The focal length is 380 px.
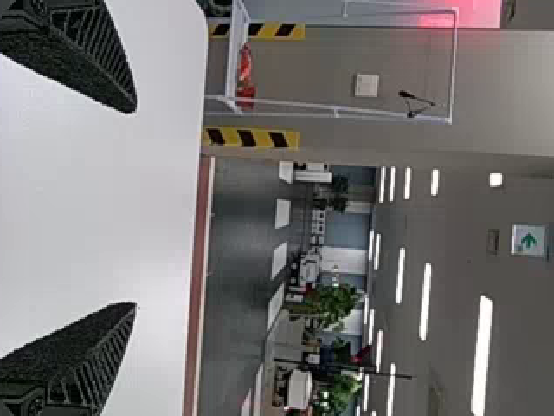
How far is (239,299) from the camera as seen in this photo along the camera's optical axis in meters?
4.568

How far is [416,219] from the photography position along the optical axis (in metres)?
7.706

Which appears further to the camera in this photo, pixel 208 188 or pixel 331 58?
pixel 208 188

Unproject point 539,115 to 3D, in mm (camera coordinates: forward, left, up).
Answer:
(1951, -1402, 496)

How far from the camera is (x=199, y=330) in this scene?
314.2cm

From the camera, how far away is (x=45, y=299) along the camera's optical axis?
0.313 meters

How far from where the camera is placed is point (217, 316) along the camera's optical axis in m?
3.639

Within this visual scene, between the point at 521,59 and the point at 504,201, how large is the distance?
207.9cm

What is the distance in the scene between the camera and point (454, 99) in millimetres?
2030

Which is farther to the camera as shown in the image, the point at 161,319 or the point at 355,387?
the point at 355,387

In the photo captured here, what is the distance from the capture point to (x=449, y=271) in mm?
5251

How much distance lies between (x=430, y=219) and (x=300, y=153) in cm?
493.8

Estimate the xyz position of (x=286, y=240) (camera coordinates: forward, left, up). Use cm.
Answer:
(849.7, -21.7, -72.2)

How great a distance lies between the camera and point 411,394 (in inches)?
264.19

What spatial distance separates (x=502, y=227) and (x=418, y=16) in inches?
97.60

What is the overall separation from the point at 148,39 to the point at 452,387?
18.013 feet

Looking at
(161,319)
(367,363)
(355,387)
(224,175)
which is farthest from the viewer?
(355,387)

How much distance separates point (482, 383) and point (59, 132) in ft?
14.871

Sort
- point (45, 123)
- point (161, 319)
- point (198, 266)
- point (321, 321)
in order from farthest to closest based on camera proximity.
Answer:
point (321, 321) → point (198, 266) → point (161, 319) → point (45, 123)

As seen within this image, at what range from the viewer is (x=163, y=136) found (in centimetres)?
49.8

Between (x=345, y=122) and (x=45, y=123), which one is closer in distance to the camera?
(x=45, y=123)

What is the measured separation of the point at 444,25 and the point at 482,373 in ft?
11.231

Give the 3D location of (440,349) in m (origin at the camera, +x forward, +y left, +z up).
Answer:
(5.383, -2.382, -2.056)
